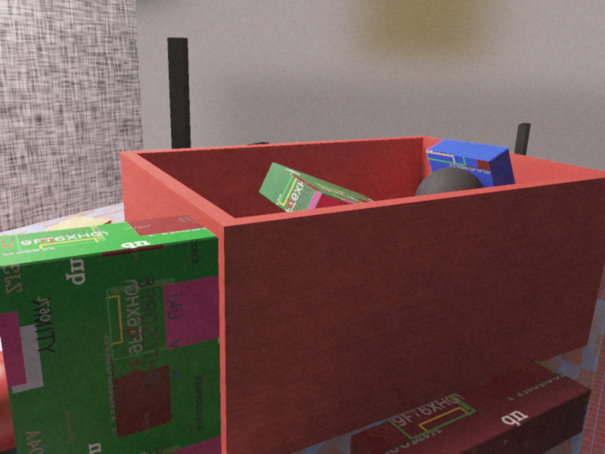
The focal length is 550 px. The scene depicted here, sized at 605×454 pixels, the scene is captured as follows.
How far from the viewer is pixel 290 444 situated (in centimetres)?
37.4

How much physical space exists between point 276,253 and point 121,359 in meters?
0.119

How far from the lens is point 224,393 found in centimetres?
33.6

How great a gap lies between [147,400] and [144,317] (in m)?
0.041

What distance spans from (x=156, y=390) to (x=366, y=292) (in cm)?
16.9

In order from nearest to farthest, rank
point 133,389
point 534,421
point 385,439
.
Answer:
point 133,389 → point 385,439 → point 534,421

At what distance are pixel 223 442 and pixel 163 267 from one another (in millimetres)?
171

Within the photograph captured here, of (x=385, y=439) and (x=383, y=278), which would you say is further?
(x=383, y=278)

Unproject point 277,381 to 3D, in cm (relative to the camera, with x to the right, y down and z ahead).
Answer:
(-1.6, 10.0, 35.3)

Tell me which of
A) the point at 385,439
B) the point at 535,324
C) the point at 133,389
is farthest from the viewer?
the point at 535,324

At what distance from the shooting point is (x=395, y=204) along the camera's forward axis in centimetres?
36.2

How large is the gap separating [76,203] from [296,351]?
0.679m

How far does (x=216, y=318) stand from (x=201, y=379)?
3.0 centimetres

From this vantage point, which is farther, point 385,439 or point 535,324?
point 535,324

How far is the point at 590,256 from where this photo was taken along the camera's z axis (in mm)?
496

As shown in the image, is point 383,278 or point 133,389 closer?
point 133,389

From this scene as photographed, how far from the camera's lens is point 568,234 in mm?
470

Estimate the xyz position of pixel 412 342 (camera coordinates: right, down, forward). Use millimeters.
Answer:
(82, 86, 408)

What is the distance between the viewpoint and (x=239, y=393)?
1.116 feet

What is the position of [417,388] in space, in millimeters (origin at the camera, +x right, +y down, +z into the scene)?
(89, 126, 425)

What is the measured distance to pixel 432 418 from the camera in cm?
35.8

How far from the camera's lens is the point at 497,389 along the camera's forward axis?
39.3 centimetres

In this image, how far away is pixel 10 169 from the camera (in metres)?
0.803
